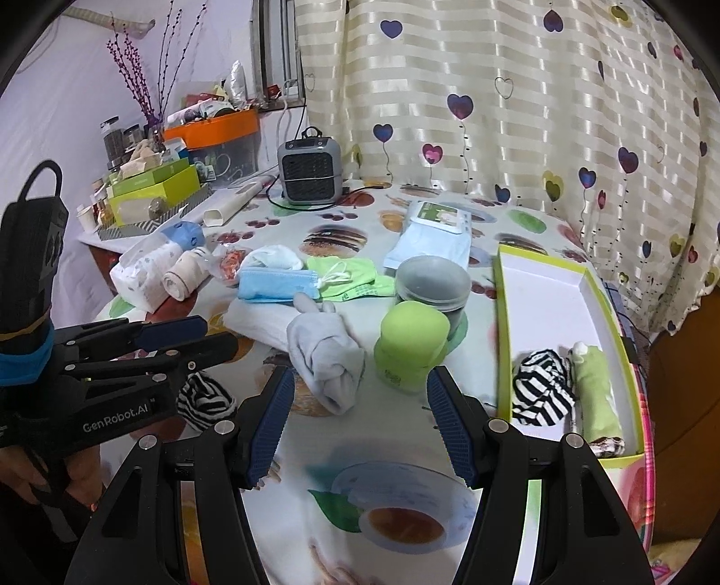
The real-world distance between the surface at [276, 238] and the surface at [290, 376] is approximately 34.9cm.
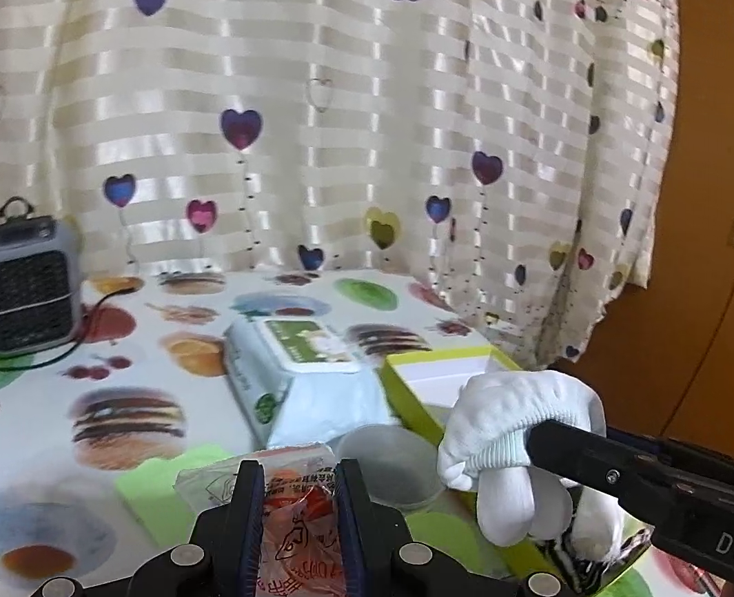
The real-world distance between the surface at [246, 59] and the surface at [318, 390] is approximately 48.1cm.
